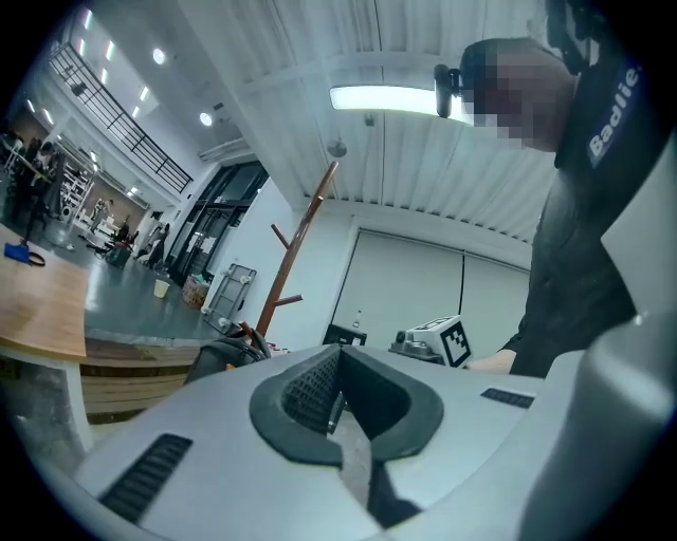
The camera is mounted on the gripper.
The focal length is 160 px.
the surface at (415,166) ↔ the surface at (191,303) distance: 405 centimeters.
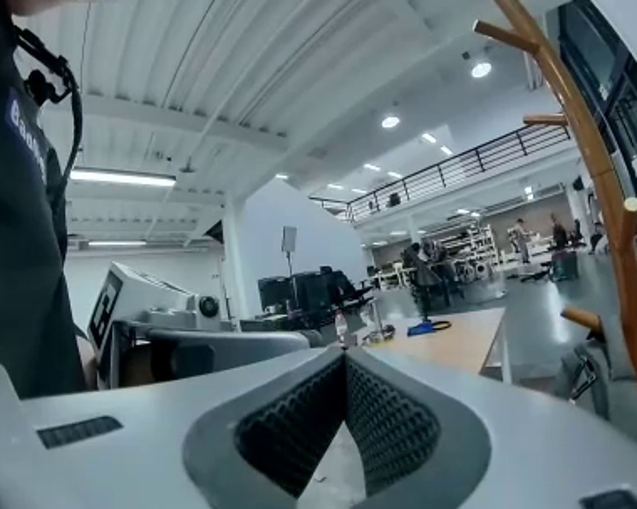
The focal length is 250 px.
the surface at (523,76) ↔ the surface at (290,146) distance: 592 centimeters.
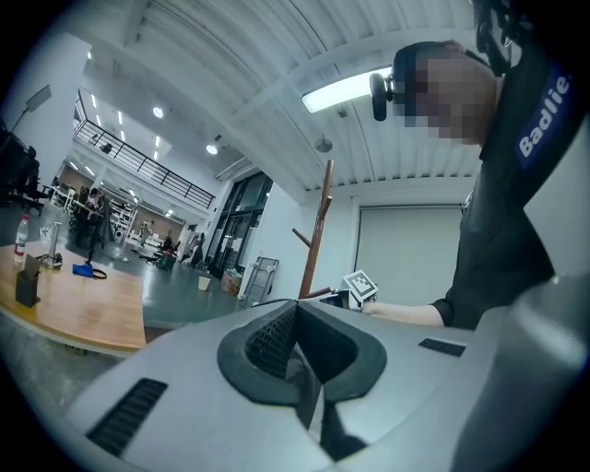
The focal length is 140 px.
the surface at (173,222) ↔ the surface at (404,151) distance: 752 centimeters.
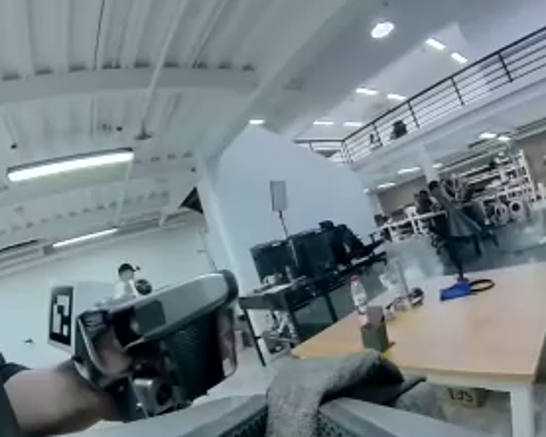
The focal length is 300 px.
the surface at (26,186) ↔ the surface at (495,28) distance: 763 centimeters.
